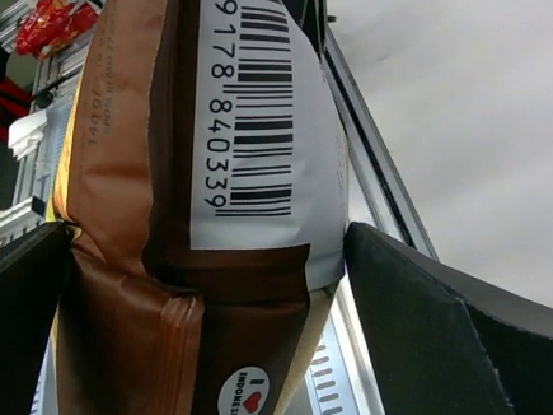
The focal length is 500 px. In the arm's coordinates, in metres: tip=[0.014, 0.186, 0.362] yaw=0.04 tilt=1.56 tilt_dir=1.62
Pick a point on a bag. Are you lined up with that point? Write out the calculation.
Bag: at (201, 185)
Where the gripper would land, going straight down: (205, 226)
Offset right in the image ≈ 0.019 m
Offset up in the image ≈ -0.014 m (measured parallel to the ground, though from here the point appears above the landing spot)
Image right, in the arm's axes = (cos(yaw), sin(yaw)) = (cos(0.04), sin(0.04)) = (0.999, 0.040)
Image up, in the arm's axes = (-sin(yaw), cos(yaw)) = (-0.040, 0.999)
Move = offset right · image right + offset up · image up = 0.019 · (0.999, 0.040) + (-0.014) · (-0.040, 0.999) = (0.020, -0.013) m
Goal = tip + move = (0.014, 0.186) + (0.020, -0.013) = (0.034, 0.173) m
Length of the move = √(0.020² + (-0.013)²) = 0.024 m
Lined up (within 0.02 m)? 0.024 ≥ 0.02, so no
